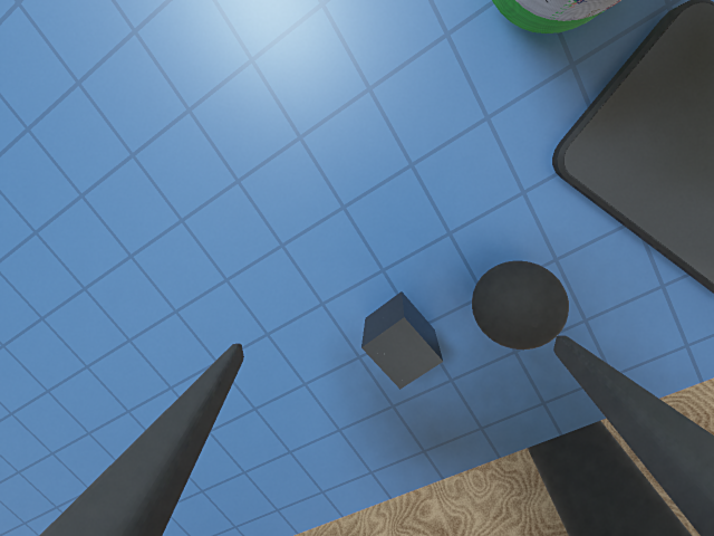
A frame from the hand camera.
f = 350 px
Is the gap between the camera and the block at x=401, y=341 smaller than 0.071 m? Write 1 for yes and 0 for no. 0
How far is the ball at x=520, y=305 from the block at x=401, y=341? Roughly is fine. 0.05 m
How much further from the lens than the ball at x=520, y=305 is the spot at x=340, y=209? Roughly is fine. 0.03 m
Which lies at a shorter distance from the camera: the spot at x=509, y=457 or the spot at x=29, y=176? The spot at x=29, y=176
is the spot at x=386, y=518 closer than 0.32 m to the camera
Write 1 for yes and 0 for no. 0
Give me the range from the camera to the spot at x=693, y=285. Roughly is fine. 0.17 m
